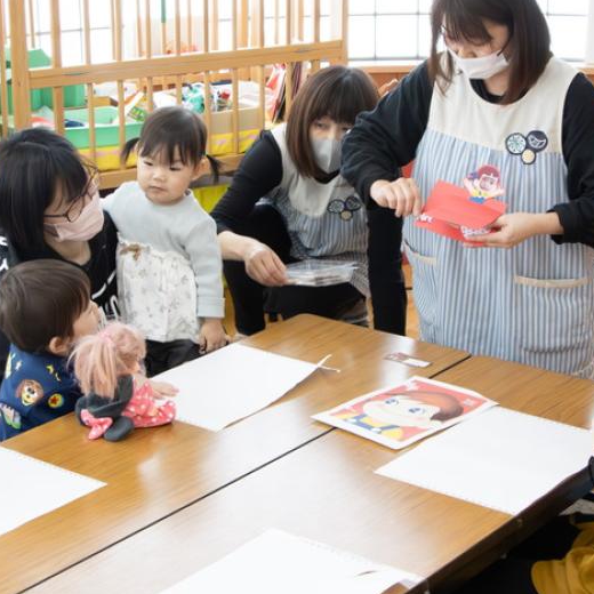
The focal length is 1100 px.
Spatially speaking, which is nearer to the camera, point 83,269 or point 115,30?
point 83,269

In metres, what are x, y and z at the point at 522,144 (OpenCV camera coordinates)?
(0.48, -0.33, 2.35)

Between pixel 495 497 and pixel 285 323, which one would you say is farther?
pixel 285 323

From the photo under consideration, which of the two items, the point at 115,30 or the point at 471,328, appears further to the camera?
the point at 115,30

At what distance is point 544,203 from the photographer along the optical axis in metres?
2.36

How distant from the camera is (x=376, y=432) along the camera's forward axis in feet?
6.04

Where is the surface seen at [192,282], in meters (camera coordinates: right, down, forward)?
(-0.25, -0.03, 2.58)

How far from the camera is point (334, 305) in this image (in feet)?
10.4

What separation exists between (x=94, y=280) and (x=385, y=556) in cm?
124

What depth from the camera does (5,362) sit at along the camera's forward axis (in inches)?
89.1

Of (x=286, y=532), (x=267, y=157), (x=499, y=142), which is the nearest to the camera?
(x=286, y=532)

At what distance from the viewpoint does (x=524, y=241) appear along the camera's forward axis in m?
2.39

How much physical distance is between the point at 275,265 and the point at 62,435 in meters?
1.02

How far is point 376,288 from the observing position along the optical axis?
2993 mm

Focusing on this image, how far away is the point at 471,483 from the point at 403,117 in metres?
1.13

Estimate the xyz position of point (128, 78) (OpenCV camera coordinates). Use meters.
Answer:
(-0.56, -0.72, 3.65)

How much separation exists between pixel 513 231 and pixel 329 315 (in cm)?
106

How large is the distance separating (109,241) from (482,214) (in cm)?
89

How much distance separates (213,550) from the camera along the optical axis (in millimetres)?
1486

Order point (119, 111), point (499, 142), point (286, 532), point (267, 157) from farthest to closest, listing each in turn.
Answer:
point (119, 111), point (267, 157), point (499, 142), point (286, 532)

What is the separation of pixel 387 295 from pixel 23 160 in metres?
1.12

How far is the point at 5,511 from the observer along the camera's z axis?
1.60 meters

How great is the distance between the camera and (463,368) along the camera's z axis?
2.14 meters
